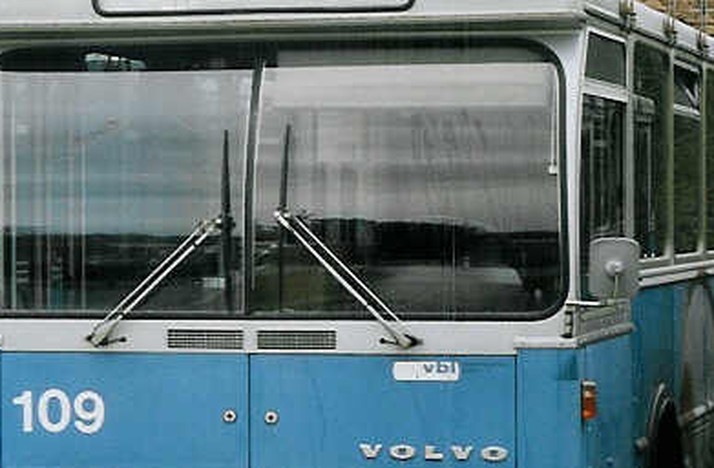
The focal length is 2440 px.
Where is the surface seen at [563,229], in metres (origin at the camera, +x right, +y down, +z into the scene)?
(0.75, -0.02, 8.82)

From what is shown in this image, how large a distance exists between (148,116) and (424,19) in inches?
43.0

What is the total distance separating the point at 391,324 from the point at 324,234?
409mm

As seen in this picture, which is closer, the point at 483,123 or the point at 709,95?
the point at 483,123

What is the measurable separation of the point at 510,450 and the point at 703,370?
11.3ft

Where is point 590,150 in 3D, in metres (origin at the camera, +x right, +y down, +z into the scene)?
(0.87, -0.31, 9.05)

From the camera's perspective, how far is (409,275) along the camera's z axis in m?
8.87

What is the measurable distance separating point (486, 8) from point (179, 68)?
117 centimetres

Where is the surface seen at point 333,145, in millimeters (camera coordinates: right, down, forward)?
(-87, -324, 8901)

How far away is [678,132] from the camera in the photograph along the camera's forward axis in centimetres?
1124

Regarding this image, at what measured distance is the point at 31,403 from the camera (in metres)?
9.11

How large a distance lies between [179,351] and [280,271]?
480 millimetres

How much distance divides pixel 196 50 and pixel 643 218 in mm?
2239

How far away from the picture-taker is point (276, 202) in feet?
29.2

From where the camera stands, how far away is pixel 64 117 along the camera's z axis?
9.11 meters

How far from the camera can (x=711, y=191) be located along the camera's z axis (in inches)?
487

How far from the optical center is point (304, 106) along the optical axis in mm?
8944

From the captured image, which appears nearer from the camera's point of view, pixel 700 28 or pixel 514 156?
pixel 514 156

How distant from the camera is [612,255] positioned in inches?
351

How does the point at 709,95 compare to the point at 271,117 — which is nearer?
the point at 271,117

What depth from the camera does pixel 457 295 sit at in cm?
885
